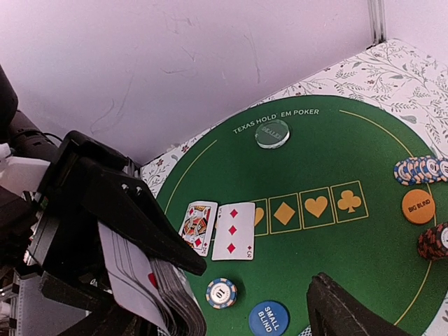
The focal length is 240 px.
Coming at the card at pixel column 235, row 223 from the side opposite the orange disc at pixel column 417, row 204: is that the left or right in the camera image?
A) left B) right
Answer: A)
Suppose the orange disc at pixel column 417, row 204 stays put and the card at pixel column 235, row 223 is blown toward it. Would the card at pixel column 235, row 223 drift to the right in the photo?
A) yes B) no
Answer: A)
